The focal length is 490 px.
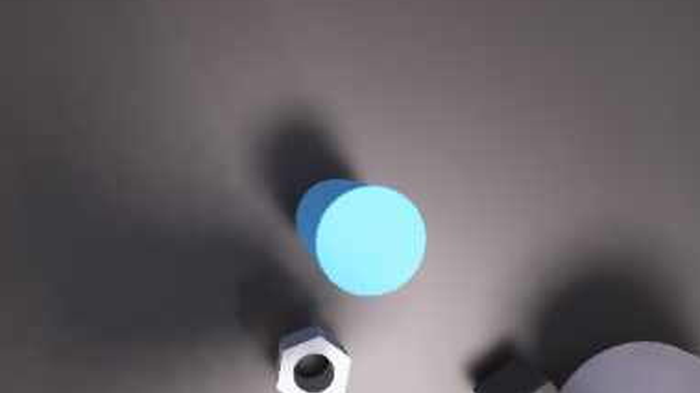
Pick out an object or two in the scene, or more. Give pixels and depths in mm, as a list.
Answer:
- nut (318,384): 187 mm
- cylinder (361,235): 136 mm

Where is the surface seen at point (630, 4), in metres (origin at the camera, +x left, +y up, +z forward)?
(-0.104, 0.072, 0.209)

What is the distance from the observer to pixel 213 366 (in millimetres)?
184

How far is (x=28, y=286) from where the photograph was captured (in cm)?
16.7

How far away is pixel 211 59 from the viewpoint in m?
0.177

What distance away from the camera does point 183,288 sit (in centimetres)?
18.0

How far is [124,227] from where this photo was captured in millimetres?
174

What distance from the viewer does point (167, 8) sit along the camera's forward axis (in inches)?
6.79

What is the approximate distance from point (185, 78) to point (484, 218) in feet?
0.419

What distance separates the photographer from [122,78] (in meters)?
0.171

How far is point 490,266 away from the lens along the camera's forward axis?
0.675 feet

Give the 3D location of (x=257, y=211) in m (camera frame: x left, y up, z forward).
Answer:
(0.036, -0.006, 0.184)
